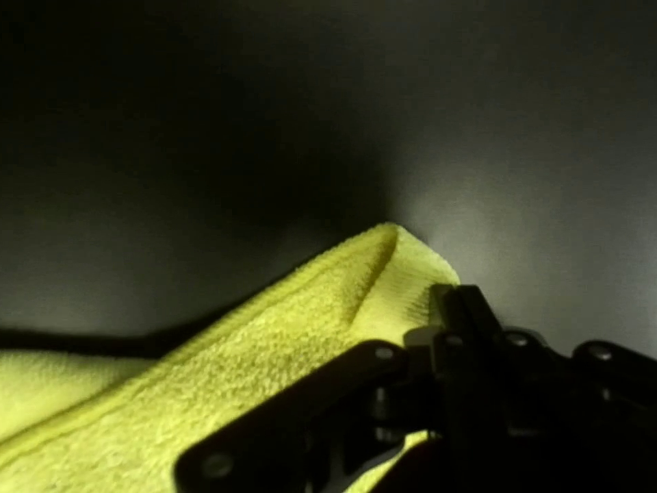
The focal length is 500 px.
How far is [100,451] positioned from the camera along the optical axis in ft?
0.588

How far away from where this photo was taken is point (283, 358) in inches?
7.24

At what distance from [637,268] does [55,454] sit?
24.0 cm

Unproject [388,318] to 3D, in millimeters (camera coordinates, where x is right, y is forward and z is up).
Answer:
(22, 179, -26)

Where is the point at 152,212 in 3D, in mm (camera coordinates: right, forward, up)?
(-57, 169, 11)

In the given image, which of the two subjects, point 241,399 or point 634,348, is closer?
point 241,399

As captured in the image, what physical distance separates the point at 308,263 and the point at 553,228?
0.100 meters

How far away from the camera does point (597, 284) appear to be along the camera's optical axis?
0.696 ft

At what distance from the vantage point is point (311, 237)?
0.182 metres

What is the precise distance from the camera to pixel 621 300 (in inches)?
8.57

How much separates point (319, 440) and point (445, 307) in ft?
0.213

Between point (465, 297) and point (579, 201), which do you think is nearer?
point (465, 297)

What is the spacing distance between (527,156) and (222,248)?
0.385ft

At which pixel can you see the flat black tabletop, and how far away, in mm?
[576,171], 191 mm

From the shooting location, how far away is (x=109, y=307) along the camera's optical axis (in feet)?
0.582

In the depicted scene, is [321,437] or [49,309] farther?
[49,309]

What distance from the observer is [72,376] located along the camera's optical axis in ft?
0.596

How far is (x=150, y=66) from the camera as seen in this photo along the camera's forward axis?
154 mm
